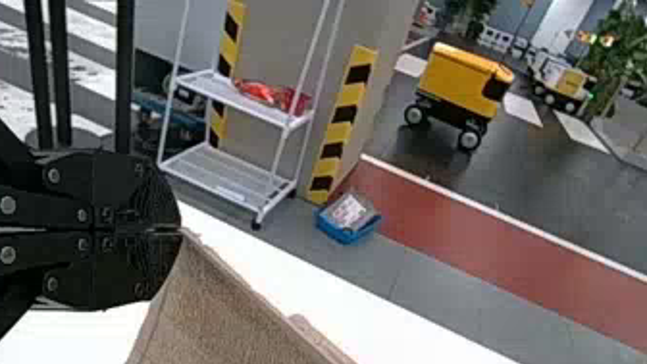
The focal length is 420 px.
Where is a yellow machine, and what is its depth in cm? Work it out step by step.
Position in the image: (465, 81)
Endpoints: (421, 79), (495, 113)
Size in pixels = sqrt((495 - 421)**2 + (113 - 79)**2) = 81 px
Actual size ~ 69.4 cm
Depth = focal length * actual size / size in pixels = 420 * 69.4 / 81 = 359.9 cm
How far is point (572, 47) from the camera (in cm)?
968.3
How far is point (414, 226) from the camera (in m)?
2.33
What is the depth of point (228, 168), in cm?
211.4
